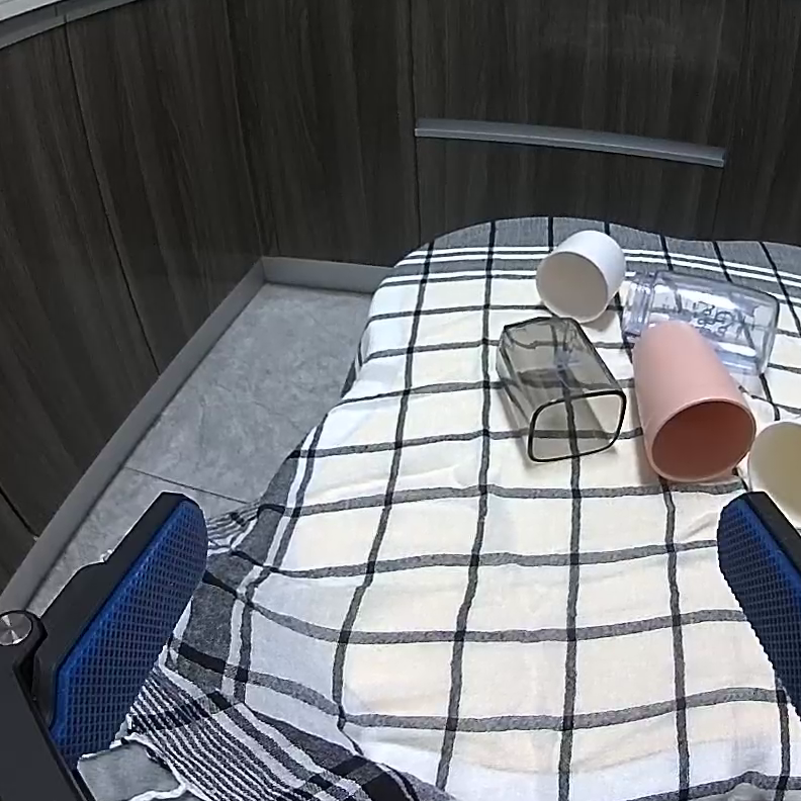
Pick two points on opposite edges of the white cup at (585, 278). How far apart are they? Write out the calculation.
Physical size ≈ 6.6 cm
Endpoints: (555, 248), (610, 303)
Size in pixels = √((610 - 555)² + (303 - 248)²) = 78 px
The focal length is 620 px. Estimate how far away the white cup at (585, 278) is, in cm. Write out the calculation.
Depth = focal length · physical size / size in pixels = 620 · 6.6 / 78 = 52.5 cm
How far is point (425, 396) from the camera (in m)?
0.465
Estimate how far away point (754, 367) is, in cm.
46.0
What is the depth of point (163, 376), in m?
1.107
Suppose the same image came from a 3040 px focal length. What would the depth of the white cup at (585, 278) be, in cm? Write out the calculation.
Depth = focal length · physical size / size in pixels = 3040 · 6.6 / 78 = 257.2 cm
